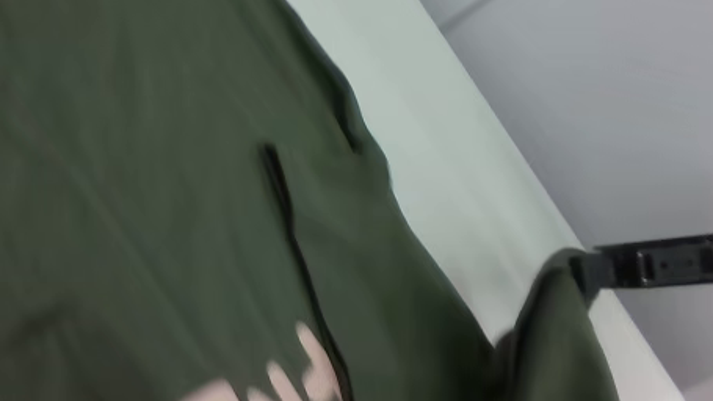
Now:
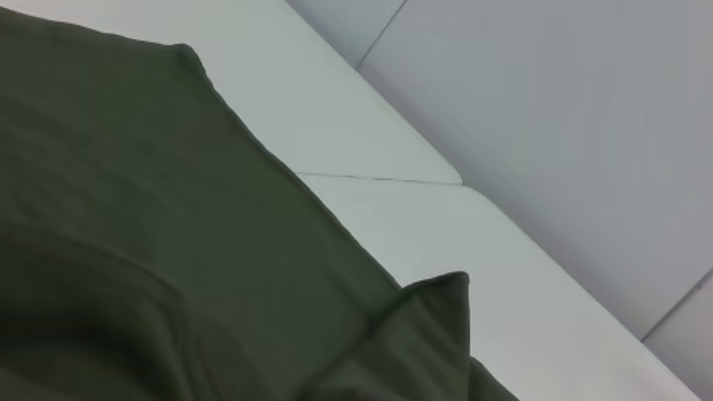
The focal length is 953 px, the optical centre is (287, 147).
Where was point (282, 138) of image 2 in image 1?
out of view
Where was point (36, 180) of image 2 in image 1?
out of view
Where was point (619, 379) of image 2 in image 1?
[414, 57]
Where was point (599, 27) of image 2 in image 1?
out of view
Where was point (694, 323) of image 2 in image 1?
[491, 22]
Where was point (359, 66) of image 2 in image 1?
out of view
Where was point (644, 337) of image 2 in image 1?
[444, 28]
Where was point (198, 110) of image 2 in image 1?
out of view
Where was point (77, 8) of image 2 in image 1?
out of view
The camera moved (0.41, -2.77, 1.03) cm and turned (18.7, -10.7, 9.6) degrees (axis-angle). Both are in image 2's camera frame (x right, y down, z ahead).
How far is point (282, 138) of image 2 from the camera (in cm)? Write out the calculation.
Same point in image 1: out of view, so can't triangulate
Depth: about 70.2 cm
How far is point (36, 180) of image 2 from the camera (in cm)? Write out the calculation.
Same point in image 1: out of view, so can't triangulate
Depth: about 44.2 cm
